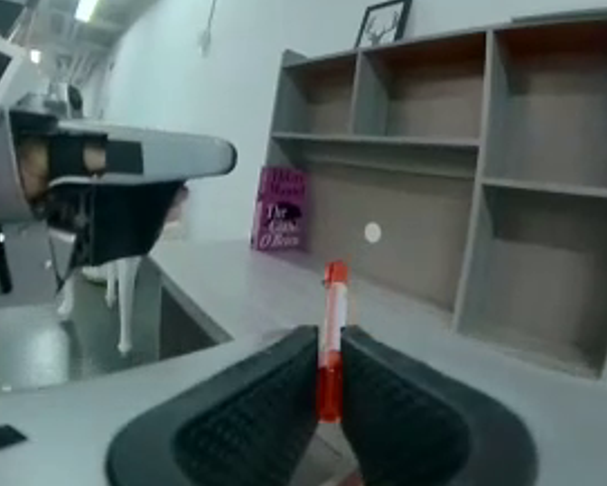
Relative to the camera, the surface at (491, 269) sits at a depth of 62.1 centimetres.
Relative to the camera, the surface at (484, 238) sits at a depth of 56.4 centimetres.
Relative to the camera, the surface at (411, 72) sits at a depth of 71.9 centimetres.
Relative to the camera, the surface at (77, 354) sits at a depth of 102.2 centimetres.
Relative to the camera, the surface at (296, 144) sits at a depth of 98.6 centimetres.
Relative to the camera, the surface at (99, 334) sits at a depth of 116.4 centimetres.
